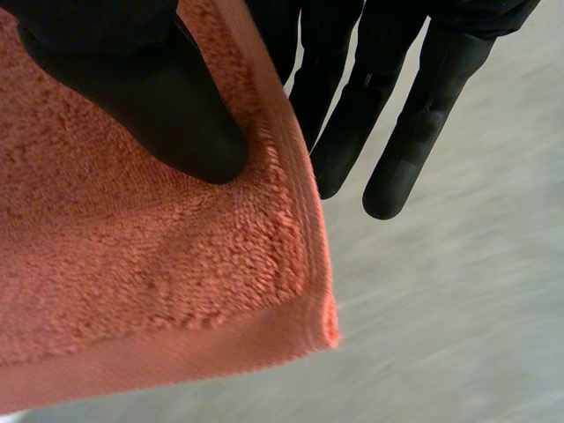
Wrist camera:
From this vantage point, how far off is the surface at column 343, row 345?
It's 66.4 centimetres away.
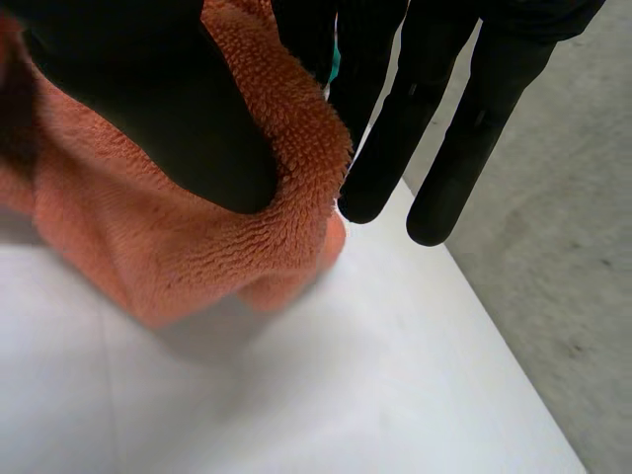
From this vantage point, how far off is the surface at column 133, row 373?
It's 20.2 centimetres away.
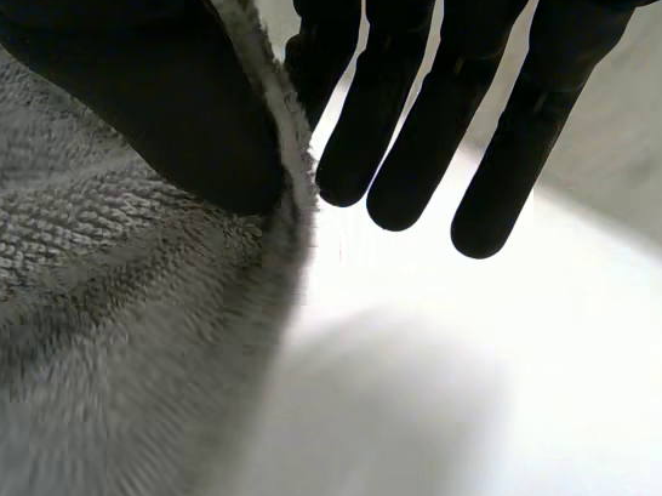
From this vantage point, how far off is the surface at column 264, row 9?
It's 81.0 centimetres away.
